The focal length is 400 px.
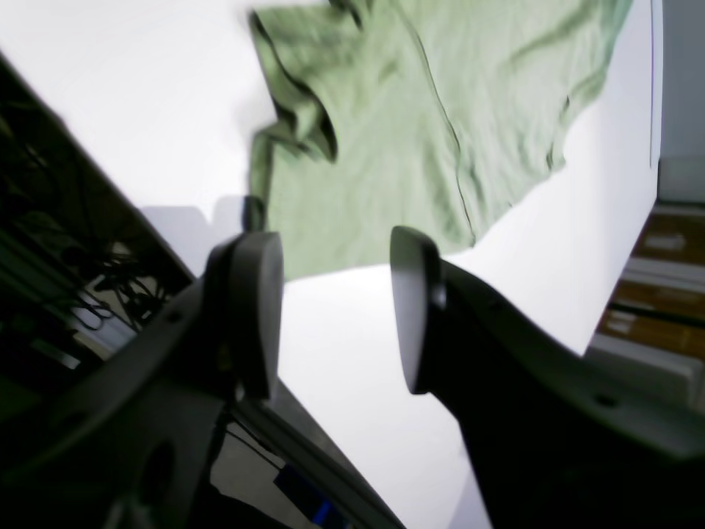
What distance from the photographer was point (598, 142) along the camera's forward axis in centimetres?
51.7

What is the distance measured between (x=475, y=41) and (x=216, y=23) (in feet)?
0.643

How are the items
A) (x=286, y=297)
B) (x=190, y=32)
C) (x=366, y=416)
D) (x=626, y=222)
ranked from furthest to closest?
1. (x=626, y=222)
2. (x=366, y=416)
3. (x=286, y=297)
4. (x=190, y=32)

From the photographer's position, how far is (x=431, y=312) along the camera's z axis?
3.47 inches

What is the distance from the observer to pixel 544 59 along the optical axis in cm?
35.7

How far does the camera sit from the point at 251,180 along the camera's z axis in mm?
186

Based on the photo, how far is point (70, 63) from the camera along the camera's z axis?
0.130 metres

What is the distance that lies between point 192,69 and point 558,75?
13.86 inches

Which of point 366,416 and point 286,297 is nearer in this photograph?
point 286,297

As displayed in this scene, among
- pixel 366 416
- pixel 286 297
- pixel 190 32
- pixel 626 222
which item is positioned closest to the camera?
pixel 190 32

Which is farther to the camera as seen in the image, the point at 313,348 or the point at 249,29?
the point at 313,348

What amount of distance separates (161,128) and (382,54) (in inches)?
4.84

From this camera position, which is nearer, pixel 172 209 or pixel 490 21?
pixel 172 209

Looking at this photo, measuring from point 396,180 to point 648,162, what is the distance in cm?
74.6

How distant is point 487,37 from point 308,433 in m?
0.304

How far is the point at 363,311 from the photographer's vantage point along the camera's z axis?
0.265 meters

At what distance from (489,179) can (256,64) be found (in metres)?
0.221

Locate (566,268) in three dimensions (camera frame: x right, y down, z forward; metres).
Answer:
(0.293, 0.006, 0.568)

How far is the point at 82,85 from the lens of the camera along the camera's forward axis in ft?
0.439

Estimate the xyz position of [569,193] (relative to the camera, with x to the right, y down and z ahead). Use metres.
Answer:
(0.254, -0.083, 0.485)

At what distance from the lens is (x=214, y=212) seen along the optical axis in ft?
0.586

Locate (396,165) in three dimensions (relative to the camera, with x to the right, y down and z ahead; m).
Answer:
(0.027, -0.062, 0.254)

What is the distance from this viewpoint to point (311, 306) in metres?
0.230
